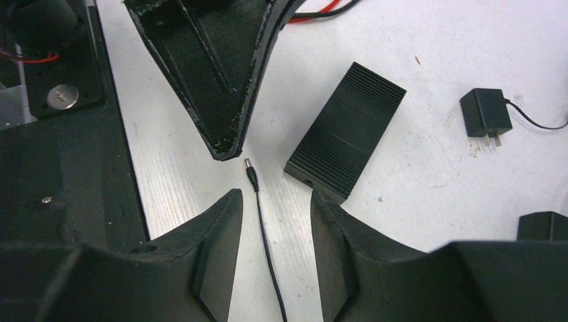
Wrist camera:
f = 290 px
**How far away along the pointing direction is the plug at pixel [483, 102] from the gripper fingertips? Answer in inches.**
The plug at pixel [483, 102]: 6.5 in.

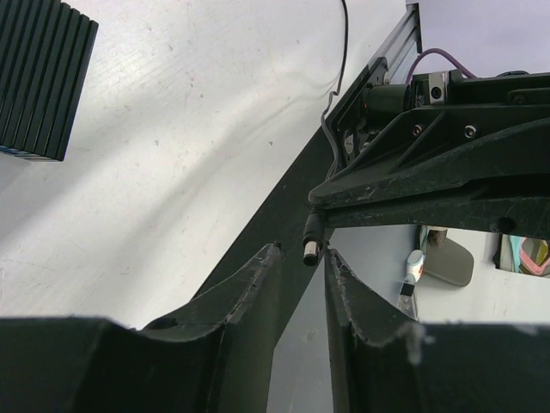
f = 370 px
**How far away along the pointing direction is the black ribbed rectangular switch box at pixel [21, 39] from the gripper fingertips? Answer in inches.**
The black ribbed rectangular switch box at pixel [21, 39]: 2.3 in.

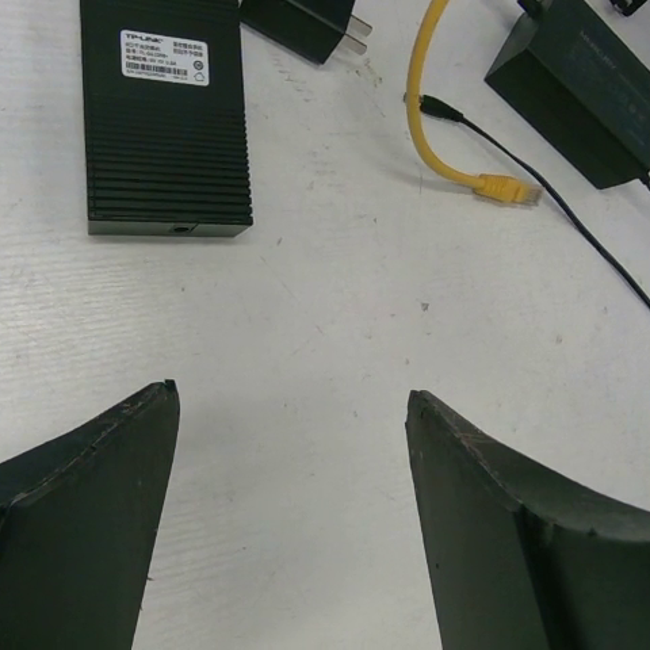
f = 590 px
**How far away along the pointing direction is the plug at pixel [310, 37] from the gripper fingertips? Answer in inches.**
The plug at pixel [310, 37]: 8.1 in.

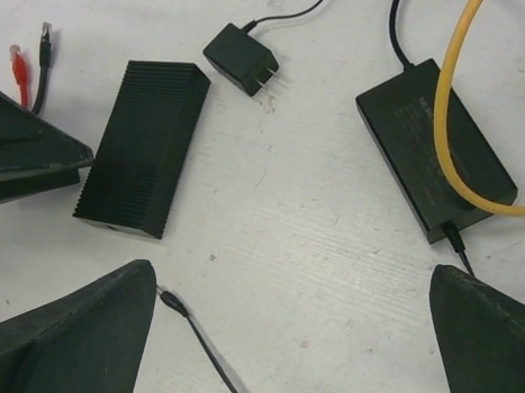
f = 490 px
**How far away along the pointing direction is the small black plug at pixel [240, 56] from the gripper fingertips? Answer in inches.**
The small black plug at pixel [240, 56]: 9.9 in.

